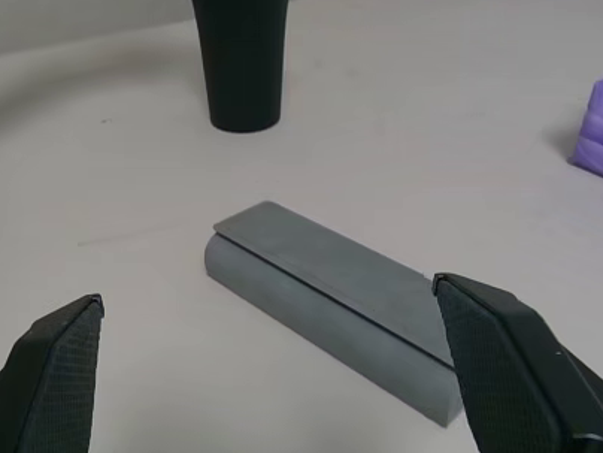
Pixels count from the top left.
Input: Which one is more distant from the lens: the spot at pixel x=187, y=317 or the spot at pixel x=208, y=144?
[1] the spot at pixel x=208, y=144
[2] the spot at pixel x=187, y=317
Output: [1] the spot at pixel x=208, y=144
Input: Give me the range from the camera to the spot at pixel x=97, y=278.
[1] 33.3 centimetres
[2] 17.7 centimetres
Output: [1] 33.3 centimetres
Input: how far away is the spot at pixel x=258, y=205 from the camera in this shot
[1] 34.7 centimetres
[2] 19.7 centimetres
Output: [1] 34.7 centimetres
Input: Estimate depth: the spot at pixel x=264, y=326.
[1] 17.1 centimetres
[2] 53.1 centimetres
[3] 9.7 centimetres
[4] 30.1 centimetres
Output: [4] 30.1 centimetres
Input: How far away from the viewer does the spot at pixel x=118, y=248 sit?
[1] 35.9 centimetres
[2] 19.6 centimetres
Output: [1] 35.9 centimetres
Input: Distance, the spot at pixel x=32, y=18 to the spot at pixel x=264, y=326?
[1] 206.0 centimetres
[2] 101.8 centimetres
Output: [2] 101.8 centimetres
